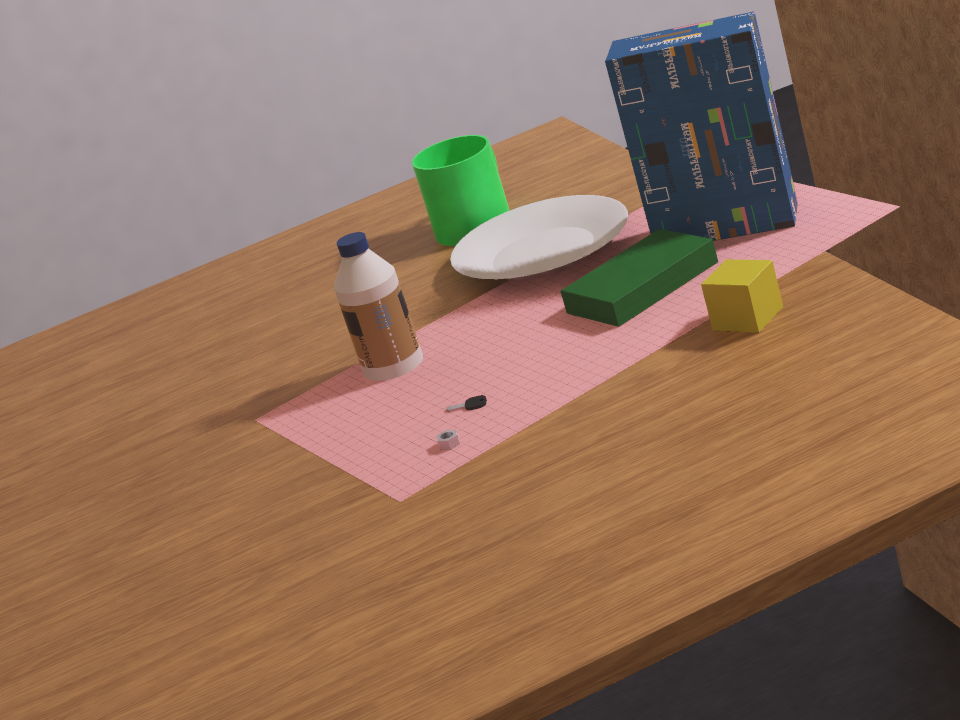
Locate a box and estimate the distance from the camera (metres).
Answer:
(639, 277), 1.953 metres

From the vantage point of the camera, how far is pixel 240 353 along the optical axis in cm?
213.6

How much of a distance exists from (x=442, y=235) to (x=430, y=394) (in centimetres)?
37.3

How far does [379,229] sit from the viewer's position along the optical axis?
2351 mm

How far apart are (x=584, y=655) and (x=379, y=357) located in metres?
0.58

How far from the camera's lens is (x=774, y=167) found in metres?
2.00

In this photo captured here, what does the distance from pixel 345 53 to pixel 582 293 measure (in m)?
2.87

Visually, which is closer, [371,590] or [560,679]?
[560,679]

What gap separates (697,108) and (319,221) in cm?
62.4

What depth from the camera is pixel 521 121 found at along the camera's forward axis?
16.082ft

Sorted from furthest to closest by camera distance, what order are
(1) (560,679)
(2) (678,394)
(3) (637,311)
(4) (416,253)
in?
(4) (416,253) > (3) (637,311) > (2) (678,394) > (1) (560,679)

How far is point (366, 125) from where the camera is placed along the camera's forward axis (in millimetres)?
4790

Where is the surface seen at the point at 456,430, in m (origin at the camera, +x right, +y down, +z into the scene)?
(-0.022, 0.066, 1.832)

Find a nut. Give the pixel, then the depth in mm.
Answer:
[448,440], 1796 mm

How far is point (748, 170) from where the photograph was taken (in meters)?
2.00

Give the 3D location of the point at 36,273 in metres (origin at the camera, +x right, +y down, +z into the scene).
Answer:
(-1.065, -0.208, 4.684)

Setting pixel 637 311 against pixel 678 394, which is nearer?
pixel 678 394

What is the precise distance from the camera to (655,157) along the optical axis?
2015 mm

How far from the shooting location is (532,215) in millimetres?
2212
